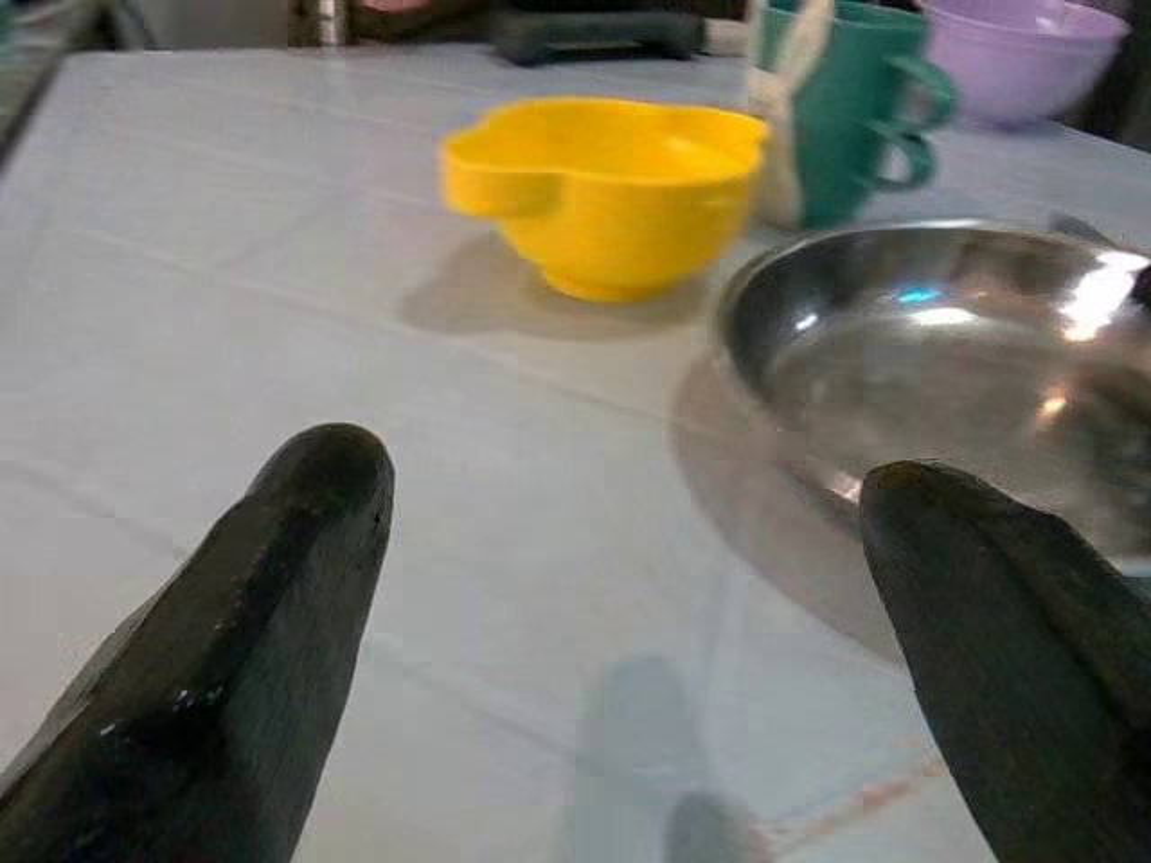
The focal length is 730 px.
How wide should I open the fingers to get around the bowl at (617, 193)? 105 mm
